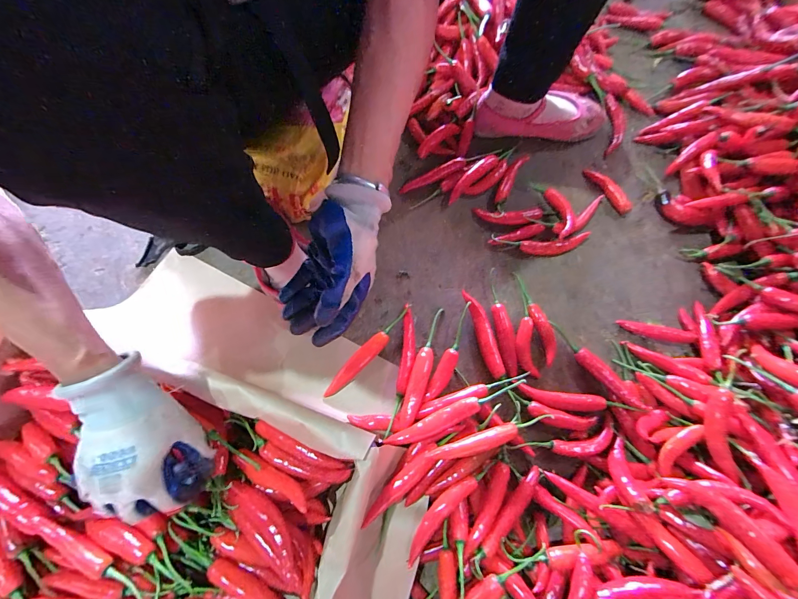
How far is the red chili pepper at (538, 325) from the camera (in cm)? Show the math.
Edges: (515, 274), (553, 362)
True span ≈ 14.4 cm
Apparent span = √((553 − 515)² + (362 − 274)²) = 96 px
Focal length ≈ 340 px
Distance = focal length × true span / apparent span = 340 × 14.4 / 96 = 51.0 cm
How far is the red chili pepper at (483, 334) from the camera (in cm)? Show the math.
Edges: (470, 295), (497, 379)
True span ≈ 13.0 cm
Apparent span = √((497 − 470)² + (379 − 295)²) = 88 px
Distance = focal length × true span / apparent span = 340 × 13.0 / 88 = 50.2 cm
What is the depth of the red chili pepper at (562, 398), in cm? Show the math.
Edges: (517, 389), (606, 404)
True span ≈ 12.6 cm
Apparent span = √((606 − 517)² + (404 − 389)²) = 90 px
Distance = focal length × true span / apparent span = 340 × 12.6 / 90 = 47.6 cm
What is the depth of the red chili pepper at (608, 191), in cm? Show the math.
Edges: (587, 168), (628, 212)
True span ≈ 9.9 cm
Apparent span = √((628 − 587)² + (212 − 168)²) = 60 px
Distance = focal length × true span / apparent span = 340 × 9.9 / 60 = 56.1 cm
